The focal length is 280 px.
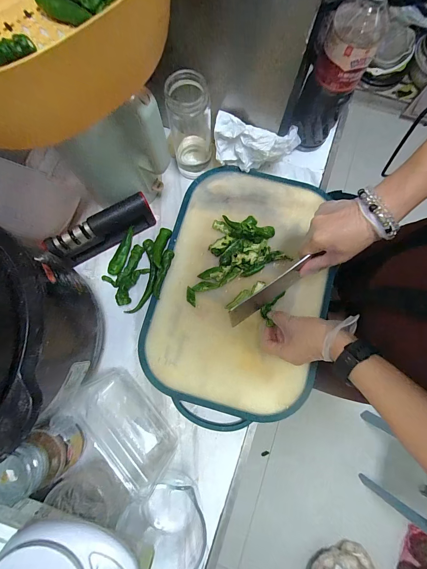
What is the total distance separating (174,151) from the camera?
1.754 ft

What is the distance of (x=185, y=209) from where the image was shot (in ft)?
1.755

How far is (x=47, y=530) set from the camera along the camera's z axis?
0.298 metres

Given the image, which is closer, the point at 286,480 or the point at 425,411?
the point at 425,411

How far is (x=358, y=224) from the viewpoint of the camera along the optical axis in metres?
0.341

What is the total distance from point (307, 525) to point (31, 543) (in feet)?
4.278

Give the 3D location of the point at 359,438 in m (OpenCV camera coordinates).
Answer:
(0.651, 0.686, 1.235)

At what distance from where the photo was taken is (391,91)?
1421 millimetres

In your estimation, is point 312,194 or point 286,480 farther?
point 286,480

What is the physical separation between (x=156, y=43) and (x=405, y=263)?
0.382m

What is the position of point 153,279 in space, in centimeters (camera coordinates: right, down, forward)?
(-10.9, -0.9, 50.1)

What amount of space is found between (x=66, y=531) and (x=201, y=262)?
393 millimetres

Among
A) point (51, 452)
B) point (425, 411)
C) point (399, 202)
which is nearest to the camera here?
point (425, 411)

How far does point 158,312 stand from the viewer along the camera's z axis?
486 mm

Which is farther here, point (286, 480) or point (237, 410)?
point (286, 480)

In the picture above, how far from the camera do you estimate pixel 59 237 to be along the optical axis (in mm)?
461

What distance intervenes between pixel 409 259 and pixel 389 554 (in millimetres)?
1437

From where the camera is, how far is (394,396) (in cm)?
30.4

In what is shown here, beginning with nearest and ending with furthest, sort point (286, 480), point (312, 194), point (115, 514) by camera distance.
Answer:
point (115, 514), point (312, 194), point (286, 480)

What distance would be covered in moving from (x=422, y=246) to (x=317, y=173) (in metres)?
0.285

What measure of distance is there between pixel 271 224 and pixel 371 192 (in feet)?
0.661

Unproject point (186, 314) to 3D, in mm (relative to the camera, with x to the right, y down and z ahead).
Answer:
(-47, 53, 485)

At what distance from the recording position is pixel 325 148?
56.3 cm
